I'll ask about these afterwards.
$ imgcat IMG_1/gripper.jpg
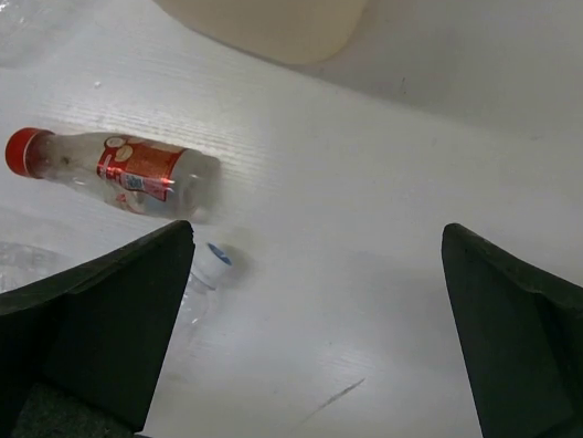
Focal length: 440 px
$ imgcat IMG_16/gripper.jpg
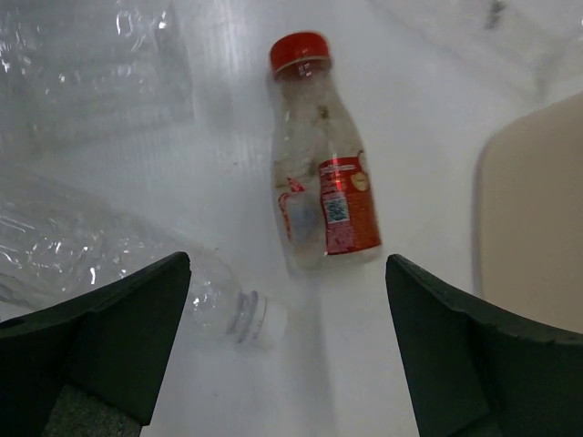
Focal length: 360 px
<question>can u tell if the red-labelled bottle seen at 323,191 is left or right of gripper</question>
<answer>right</answer>
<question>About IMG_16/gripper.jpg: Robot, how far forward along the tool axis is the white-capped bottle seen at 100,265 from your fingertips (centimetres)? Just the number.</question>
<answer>4.0</answer>
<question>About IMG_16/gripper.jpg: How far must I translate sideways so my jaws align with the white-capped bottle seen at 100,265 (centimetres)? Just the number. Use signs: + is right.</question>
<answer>-12.2</answer>
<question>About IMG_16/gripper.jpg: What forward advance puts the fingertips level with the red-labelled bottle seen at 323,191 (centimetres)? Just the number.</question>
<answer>6.5</answer>
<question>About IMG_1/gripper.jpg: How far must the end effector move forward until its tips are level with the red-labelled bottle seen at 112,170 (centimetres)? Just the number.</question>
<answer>12.3</answer>
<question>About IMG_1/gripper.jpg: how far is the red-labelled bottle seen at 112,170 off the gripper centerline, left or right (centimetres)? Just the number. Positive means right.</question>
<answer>-15.6</answer>
